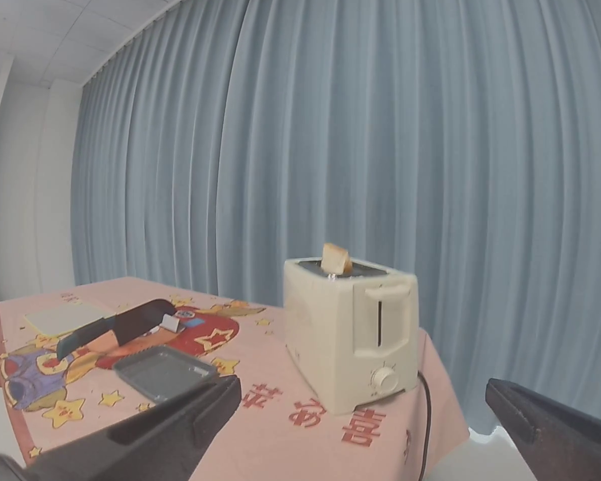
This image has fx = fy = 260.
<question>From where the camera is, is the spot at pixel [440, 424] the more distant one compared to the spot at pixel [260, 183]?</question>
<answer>No</answer>
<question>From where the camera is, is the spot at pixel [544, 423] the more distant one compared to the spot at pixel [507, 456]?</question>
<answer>No</answer>
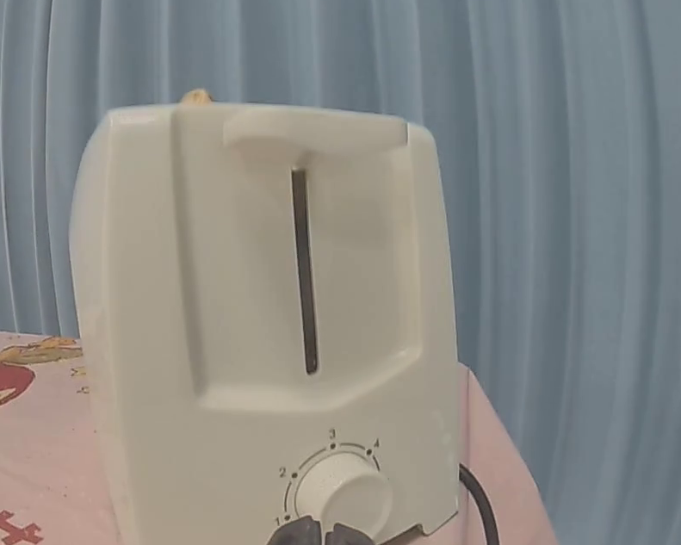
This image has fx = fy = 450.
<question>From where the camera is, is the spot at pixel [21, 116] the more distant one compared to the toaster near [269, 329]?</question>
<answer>Yes</answer>
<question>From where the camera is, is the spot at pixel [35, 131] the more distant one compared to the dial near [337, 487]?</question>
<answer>Yes</answer>
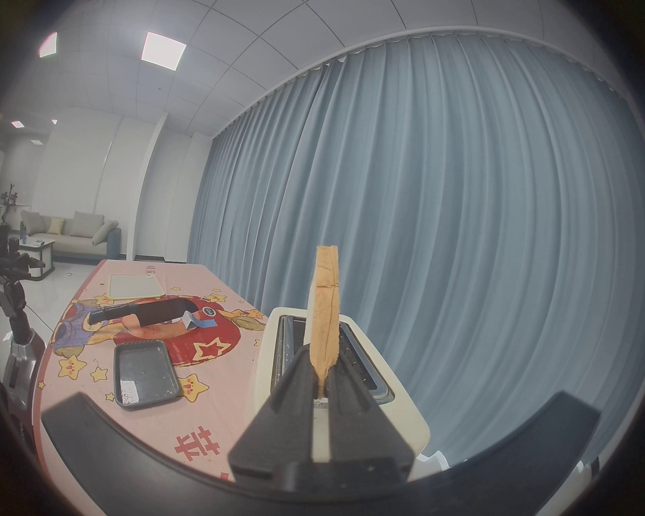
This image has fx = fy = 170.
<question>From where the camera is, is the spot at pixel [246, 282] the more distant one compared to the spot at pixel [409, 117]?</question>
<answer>Yes</answer>
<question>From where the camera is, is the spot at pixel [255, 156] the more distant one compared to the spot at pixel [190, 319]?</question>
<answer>Yes</answer>
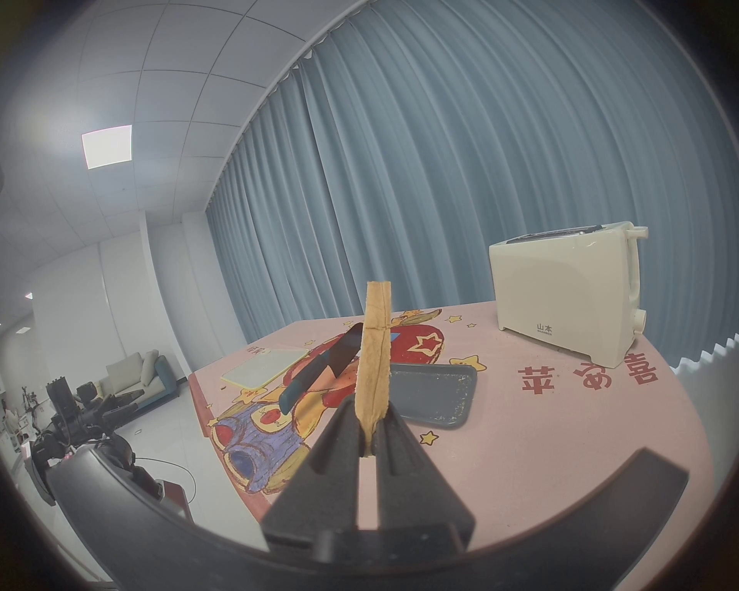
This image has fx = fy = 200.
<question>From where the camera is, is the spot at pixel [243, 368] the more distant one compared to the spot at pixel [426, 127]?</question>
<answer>No</answer>
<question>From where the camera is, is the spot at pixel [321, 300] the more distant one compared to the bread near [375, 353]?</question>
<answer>Yes</answer>
